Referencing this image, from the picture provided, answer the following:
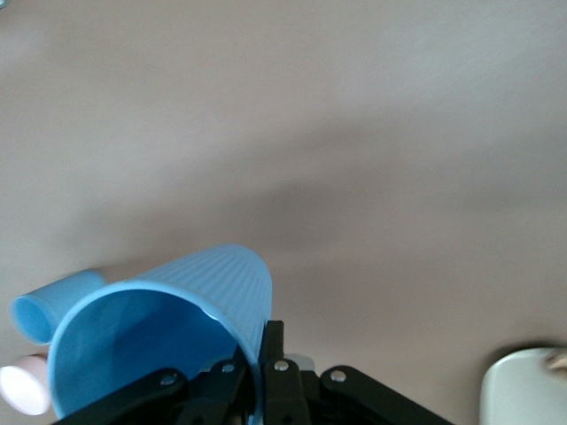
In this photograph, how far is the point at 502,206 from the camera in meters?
0.36

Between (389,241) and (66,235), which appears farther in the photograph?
(66,235)

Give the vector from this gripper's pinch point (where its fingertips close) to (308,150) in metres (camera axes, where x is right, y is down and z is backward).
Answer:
(0.038, -0.135, -0.242)

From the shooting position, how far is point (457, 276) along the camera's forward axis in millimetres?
403

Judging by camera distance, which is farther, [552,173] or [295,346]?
[295,346]

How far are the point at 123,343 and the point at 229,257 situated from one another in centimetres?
6.2

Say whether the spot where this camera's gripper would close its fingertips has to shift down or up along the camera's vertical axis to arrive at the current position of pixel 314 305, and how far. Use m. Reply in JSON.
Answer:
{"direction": "down", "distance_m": 0.066}

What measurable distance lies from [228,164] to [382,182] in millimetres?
193

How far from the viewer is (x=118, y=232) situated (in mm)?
532

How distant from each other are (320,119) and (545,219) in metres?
0.26

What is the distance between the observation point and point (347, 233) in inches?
16.71

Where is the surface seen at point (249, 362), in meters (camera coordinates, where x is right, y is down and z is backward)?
(-0.013, 0.053, -0.122)

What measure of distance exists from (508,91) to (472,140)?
2.11 inches

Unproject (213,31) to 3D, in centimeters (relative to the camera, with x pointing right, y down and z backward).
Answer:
(-8.4, -21.1, -39.4)

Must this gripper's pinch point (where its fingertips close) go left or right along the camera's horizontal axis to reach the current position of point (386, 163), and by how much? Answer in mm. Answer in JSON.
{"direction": "right", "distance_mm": 124}

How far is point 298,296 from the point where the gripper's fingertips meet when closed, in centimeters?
31.7

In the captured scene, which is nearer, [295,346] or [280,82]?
[280,82]

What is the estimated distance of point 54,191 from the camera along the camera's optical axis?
541 mm

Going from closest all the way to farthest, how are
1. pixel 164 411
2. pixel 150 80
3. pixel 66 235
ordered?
pixel 164 411
pixel 150 80
pixel 66 235

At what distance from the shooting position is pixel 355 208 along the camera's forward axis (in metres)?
0.41

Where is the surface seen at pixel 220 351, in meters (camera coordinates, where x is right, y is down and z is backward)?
(-0.037, 0.077, -0.191)

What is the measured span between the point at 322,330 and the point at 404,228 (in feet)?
0.62

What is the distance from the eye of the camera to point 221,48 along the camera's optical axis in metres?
0.40

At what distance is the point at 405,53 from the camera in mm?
346

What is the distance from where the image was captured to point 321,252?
44.4 centimetres

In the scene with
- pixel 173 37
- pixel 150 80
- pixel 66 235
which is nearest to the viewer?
pixel 173 37

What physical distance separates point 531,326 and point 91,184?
618 millimetres
